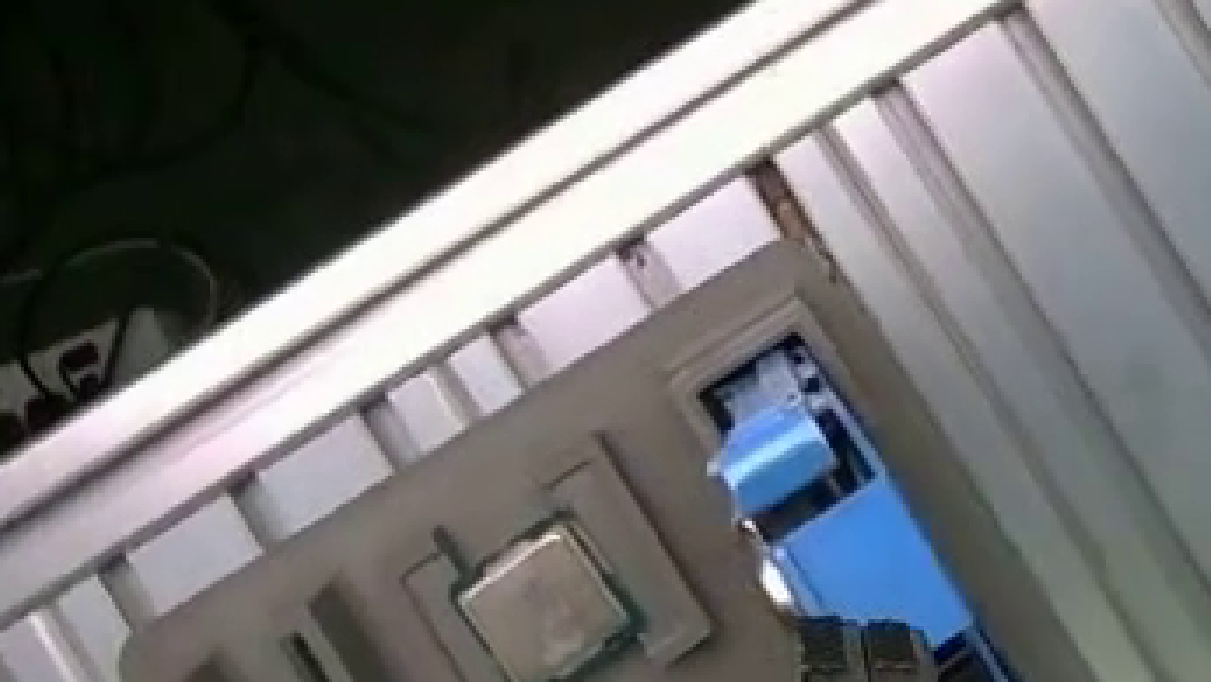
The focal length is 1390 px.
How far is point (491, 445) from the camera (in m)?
0.352
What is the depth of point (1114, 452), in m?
0.367
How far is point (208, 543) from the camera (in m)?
0.354
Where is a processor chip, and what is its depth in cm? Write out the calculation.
Pixel: (547, 613)
Opposite edges: (507, 554), (585, 666)
Size in the image = sqrt((585 - 507)**2 + (666 - 554)**2) = 136 px
Real size ~ 3.4 cm
Depth = focal length * real size / size in the image = 1390 * 3.4 / 136 = 34.8 cm
